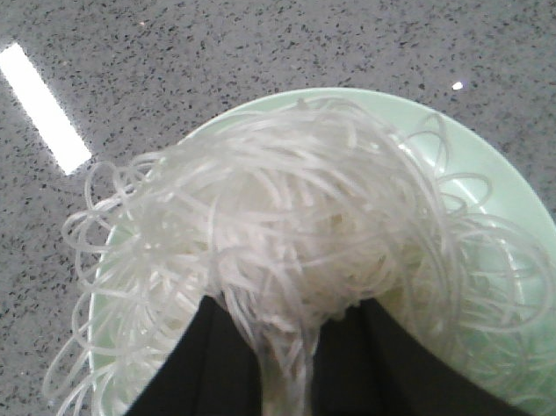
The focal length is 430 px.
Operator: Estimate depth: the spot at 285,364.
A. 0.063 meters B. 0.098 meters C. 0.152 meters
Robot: B
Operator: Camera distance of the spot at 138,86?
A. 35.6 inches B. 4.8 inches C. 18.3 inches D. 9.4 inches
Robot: D
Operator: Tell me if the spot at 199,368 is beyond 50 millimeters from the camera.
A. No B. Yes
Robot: B
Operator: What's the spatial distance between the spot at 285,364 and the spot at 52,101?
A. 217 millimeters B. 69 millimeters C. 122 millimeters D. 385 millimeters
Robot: A
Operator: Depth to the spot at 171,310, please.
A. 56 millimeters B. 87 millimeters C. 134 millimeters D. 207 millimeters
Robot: C
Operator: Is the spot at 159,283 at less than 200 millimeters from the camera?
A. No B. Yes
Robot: B
